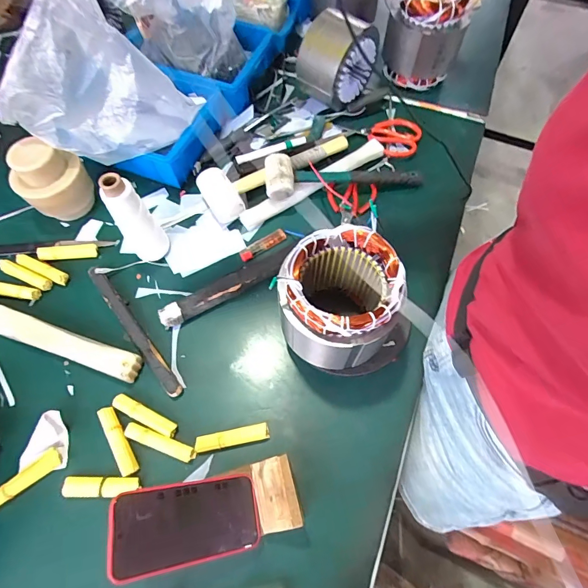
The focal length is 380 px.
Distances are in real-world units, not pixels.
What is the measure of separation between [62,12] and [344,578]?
78.5 cm

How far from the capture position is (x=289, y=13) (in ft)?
2.77

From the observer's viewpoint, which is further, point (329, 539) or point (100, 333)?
point (100, 333)

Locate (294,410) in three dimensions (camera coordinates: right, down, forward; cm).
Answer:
(0.1, 16.7, 54.5)

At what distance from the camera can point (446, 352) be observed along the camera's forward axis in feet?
1.40

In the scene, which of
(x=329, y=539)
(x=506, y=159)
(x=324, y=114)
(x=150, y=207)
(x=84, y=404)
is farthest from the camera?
(x=506, y=159)

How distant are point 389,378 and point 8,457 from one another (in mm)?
533

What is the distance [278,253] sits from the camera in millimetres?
633

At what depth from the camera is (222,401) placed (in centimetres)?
55.0

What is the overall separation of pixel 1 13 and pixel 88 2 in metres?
1.91

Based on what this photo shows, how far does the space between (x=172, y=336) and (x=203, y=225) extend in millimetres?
211

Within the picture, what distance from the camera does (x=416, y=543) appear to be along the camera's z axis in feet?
3.54

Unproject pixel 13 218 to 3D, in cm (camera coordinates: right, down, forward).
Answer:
(-49.5, -13.3, 67.2)

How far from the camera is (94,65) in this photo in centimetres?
53.8

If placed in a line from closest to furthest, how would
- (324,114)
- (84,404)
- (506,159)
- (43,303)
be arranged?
(84,404) → (43,303) → (324,114) → (506,159)

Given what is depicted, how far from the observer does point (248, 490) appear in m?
0.47

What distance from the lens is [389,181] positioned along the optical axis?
27.12 inches

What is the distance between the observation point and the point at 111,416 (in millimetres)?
528

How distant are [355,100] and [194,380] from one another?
63.3cm

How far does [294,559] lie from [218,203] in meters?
0.55

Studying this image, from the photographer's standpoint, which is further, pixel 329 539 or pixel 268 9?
pixel 268 9

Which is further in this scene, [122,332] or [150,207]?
[150,207]

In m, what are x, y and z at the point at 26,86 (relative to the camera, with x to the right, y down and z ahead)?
(-0.373, -0.290, 0.531)
